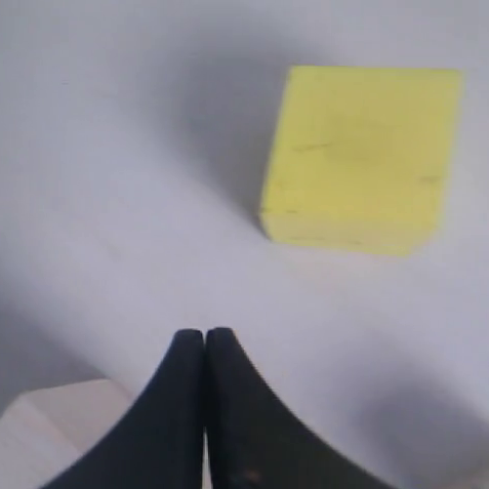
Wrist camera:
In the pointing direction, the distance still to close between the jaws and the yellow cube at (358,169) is 0.07 m.
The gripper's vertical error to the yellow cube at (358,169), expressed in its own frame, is 0.03 m up.
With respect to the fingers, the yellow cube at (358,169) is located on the right.
